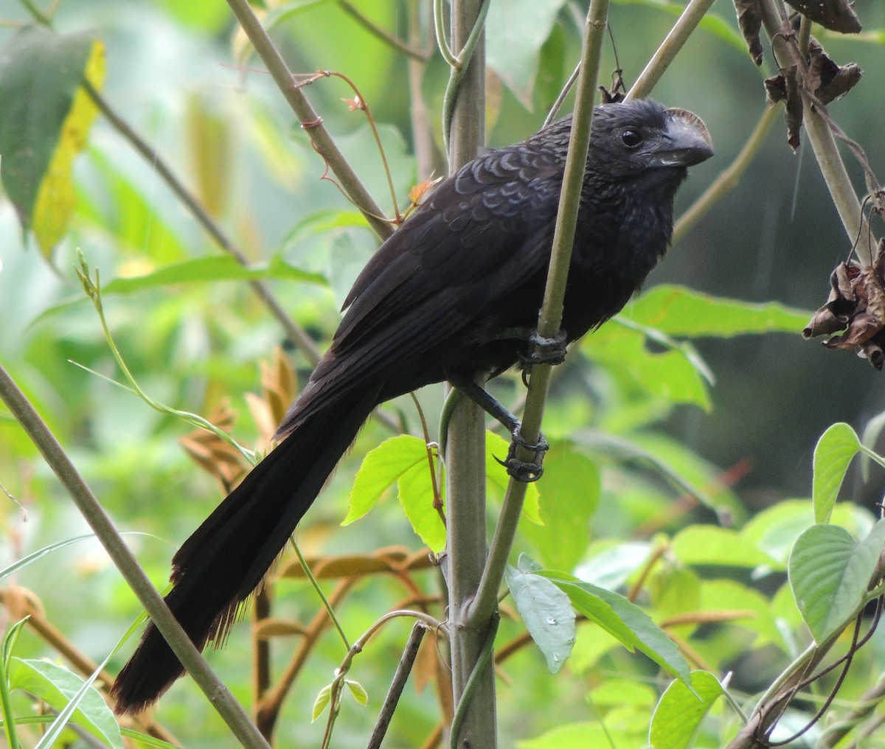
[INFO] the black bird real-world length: 30 cm.
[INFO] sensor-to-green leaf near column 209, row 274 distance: 60 cm.
